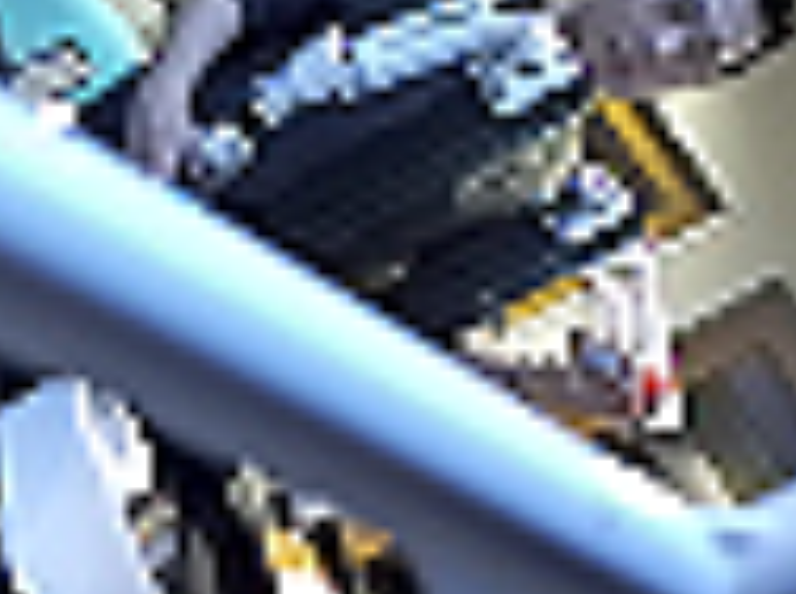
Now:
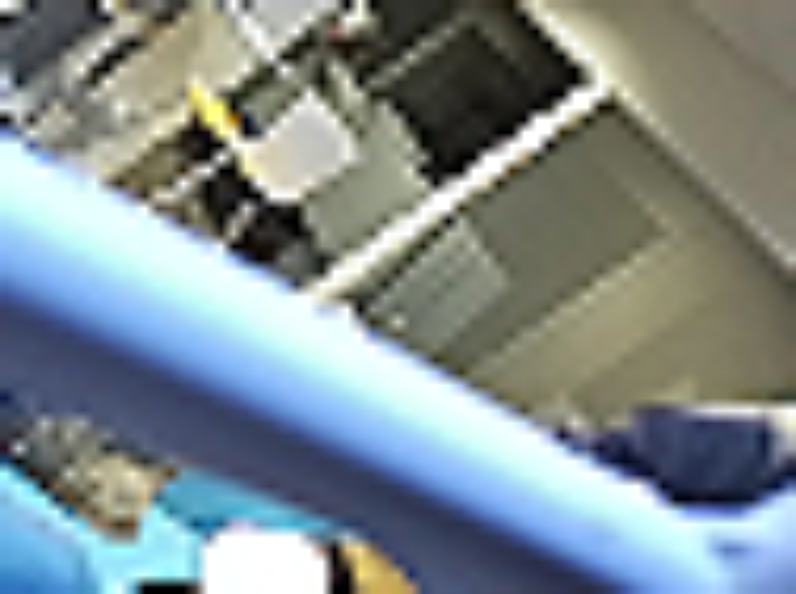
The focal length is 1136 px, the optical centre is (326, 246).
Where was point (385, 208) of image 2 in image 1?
out of view
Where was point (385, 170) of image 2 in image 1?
out of view
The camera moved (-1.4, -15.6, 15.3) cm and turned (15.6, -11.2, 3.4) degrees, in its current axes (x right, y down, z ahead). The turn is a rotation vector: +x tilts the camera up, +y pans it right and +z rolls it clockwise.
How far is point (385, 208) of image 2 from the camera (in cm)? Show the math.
In image 1: out of view, so can't triangulate
Estimated depth ≈ 479.6 cm
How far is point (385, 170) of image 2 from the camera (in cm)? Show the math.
In image 1: out of view, so can't triangulate
Estimated depth ≈ 478.3 cm
